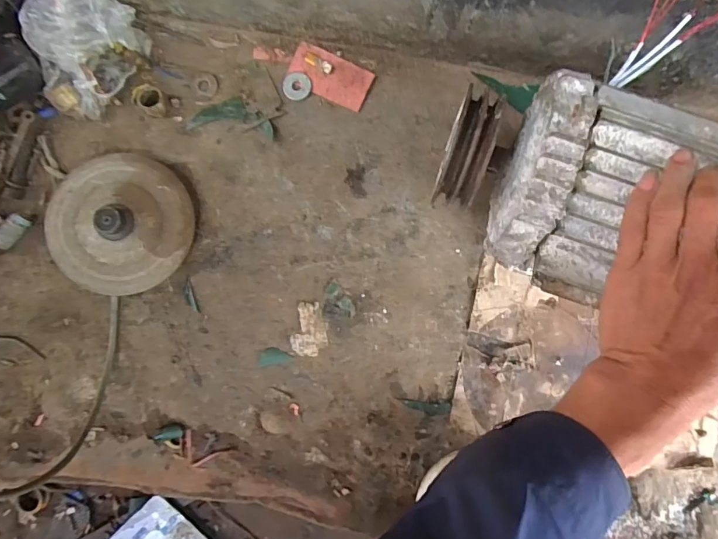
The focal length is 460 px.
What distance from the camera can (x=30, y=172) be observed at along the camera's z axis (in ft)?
1.678

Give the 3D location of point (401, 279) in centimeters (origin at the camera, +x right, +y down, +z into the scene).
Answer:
(4.7, 1.1, 49.9)

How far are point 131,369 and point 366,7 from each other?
0.441 m

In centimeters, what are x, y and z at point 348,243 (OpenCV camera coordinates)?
(-1.0, -2.9, 50.1)

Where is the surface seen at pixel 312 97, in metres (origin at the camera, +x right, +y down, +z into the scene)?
(-0.050, -0.191, 0.510)

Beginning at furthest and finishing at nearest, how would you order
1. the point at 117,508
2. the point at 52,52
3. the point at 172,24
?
the point at 117,508 > the point at 172,24 > the point at 52,52

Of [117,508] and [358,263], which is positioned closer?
[358,263]

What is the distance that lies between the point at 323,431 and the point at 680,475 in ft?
1.251

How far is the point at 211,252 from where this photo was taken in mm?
510

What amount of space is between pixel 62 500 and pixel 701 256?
0.802 meters

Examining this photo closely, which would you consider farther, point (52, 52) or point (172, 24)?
point (172, 24)

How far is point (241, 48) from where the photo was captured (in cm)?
51.8

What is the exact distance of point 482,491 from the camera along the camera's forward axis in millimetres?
265

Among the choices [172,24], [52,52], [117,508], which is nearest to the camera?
[52,52]

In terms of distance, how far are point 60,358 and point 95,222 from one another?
0.151m

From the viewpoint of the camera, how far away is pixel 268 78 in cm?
51.3

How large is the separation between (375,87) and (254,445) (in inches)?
16.30

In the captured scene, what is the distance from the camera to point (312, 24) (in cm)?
47.9

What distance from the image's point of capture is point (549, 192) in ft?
1.065

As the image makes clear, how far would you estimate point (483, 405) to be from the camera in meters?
0.487

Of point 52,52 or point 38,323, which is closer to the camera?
point 52,52

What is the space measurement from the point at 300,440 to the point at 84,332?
25.4 cm

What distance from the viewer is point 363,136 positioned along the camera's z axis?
1.663 ft
